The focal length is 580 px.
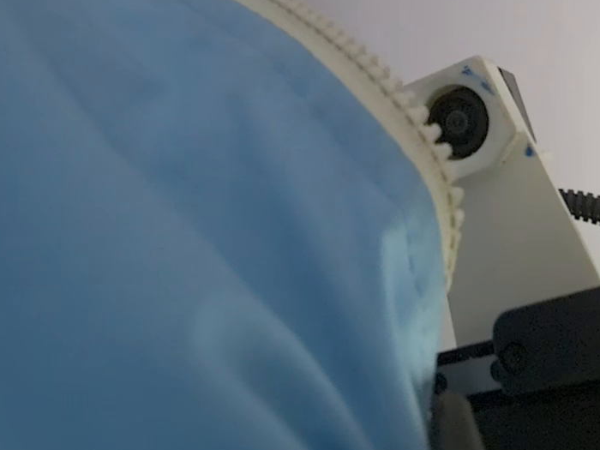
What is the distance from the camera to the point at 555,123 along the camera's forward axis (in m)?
0.64

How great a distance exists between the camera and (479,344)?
0.14 metres

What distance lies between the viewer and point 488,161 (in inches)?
5.59

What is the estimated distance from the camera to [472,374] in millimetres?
133

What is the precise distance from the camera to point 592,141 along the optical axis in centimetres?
62.7

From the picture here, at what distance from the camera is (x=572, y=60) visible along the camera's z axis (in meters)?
0.60
